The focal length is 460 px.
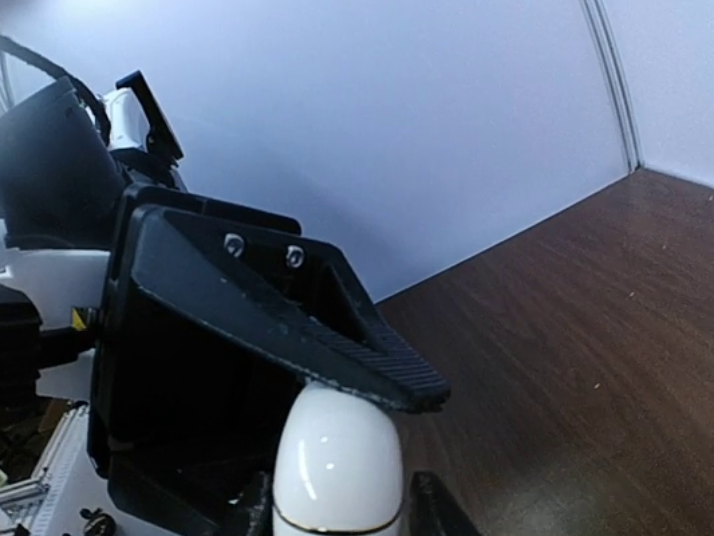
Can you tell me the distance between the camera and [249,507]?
0.079m

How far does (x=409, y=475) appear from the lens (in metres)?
0.412

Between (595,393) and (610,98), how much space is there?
623 millimetres

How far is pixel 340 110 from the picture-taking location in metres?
0.676

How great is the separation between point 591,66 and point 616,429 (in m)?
0.670

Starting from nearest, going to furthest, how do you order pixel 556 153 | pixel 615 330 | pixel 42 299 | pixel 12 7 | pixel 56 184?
1. pixel 42 299
2. pixel 56 184
3. pixel 615 330
4. pixel 12 7
5. pixel 556 153

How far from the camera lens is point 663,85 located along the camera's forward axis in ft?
2.018

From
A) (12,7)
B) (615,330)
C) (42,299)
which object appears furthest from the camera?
(12,7)

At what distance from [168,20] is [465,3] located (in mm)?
473

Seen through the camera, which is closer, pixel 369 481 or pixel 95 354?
pixel 369 481

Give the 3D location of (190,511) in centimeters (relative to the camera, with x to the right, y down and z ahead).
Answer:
(-4.2, 6.3, 10.0)

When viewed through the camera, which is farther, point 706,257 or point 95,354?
point 706,257

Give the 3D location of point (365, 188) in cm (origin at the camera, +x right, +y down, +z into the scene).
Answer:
(1.3, -12.9, 72.9)

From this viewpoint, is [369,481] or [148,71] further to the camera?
[148,71]

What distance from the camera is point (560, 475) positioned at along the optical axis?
340 millimetres

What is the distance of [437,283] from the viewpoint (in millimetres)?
711

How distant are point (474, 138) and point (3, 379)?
29.39 inches

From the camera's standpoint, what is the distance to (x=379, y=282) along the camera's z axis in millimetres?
794

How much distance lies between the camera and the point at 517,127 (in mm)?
736

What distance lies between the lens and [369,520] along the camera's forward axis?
7.0cm

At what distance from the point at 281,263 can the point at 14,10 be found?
2.516 feet

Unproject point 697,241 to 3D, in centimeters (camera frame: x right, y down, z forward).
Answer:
(46.5, -3.1, 50.0)

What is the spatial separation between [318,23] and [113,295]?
24.84 inches
